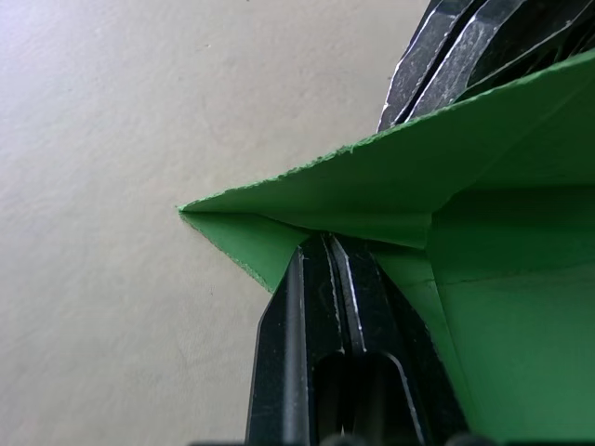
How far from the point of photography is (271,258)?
99 mm

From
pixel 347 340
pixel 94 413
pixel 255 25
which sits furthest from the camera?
pixel 255 25

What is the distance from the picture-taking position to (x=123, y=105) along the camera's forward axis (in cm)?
13.8

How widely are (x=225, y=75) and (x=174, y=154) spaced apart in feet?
0.15

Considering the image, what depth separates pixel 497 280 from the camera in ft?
0.32

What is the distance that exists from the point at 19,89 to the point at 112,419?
0.13 metres

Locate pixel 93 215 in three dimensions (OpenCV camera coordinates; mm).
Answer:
(-62, -2, 111)

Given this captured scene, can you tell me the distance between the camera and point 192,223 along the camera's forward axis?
0.351ft

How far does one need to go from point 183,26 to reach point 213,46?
2.3 cm

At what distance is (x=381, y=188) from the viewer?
0.08 metres

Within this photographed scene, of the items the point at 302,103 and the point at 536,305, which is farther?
the point at 302,103

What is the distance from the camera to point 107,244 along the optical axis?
0.10 metres

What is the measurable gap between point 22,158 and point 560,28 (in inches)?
6.12

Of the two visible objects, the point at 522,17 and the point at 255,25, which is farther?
the point at 255,25

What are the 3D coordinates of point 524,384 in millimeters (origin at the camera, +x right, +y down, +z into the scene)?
(55, 39, 88)

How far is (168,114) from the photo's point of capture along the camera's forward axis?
0.443 ft

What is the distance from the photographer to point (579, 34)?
7.6cm
